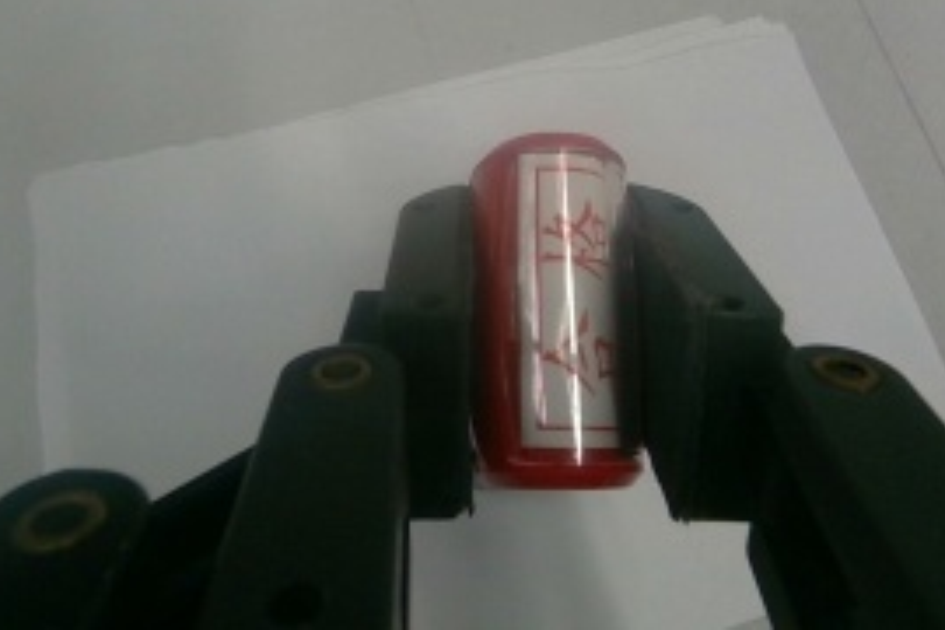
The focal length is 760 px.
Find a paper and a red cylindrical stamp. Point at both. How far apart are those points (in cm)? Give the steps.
Paper: at (215, 239), depth ≈ 13.7 cm
Red cylindrical stamp: at (554, 439), depth ≈ 8.3 cm
Gap across the image ≈ 5.9 cm
Depth gap = 13.7 - 8.3 = 5.4 cm
Distance = sqrt(gap across the image^2 + depth gap^2) = sqrt(5.9^2 + 5.4^2) = 8.0 cm
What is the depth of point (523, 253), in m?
0.092
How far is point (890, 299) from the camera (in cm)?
14.0
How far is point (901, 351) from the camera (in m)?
0.137
